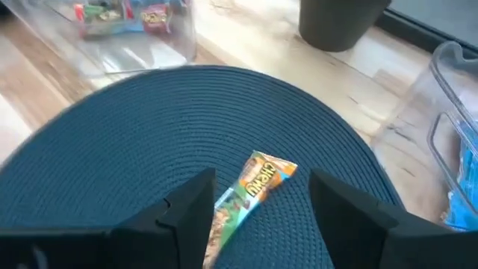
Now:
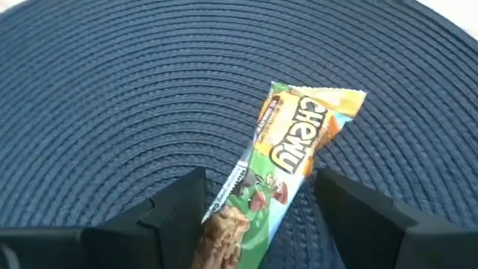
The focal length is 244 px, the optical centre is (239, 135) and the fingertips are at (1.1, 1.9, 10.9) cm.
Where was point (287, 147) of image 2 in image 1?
[253, 184]
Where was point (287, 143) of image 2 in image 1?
[254, 182]
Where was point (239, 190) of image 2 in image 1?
[228, 200]
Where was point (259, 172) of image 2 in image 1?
[239, 193]
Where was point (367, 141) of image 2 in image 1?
[293, 192]
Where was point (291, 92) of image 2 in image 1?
[261, 158]
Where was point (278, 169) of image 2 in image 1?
[247, 194]
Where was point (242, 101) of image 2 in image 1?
[231, 157]
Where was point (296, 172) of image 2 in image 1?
[255, 196]
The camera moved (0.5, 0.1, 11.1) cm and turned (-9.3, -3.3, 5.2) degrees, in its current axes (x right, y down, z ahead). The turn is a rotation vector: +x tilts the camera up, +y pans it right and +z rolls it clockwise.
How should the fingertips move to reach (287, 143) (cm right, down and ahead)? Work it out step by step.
Same point in image 1: (254, 182)
Lens distortion: small, but there's too little parallax to triangulate reliably
Depth by eye ≈ 10.3 cm
Right of the camera = (x − centre x) × depth ÷ focal length = (287 − 239) × 10.3 ÷ 244 = 2.0 cm
Down from the camera = (y − centre y) × depth ÷ focal length = (143 − 135) × 10.3 ÷ 244 = 0.3 cm
From the fingertips = (right, down, depth) − fingertips = (2.0, 0.3, 10.3) − (1.1, 1.9, 10.9) = (0.9, -1.6, -0.6) cm
Between the fingers? maybe
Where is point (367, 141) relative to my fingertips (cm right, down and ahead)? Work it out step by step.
Same point in image 1: (293, 192)
Lens distortion: small
With the camera's turn undone = (293, 192) rotated by (9.3, 3.3, -5.2) degrees = (310, 146)
Shift in x = 310 − 367 = -57 px
Pixels from centre = 310 − 239 = 71 px
Depth = (focal length × move right − pixels from centre × move ahead) ÷ shift = (244 × 0.5 − 71 × 11.1) ÷ (-57) = (122 − 788.1) ÷ (-57) = -666.1 ÷ (-57) = 11.7 cm
Right of the camera = (x − centre x) × depth ÷ focal length = (367 − 239) × 11.7 ÷ 244 = 6.1 cm
Down from the camera = (y − centre y) × depth ÷ focal length = (141 − 135) × 11.7 ÷ 244 = 0.3 cm
From the fingertips = (right, down, depth) − fingertips = (6.1, 0.3, 11.7) − (1.1, 1.9, 10.9) = (5.0, -1.6, 0.8) cm
Between the fingers? no
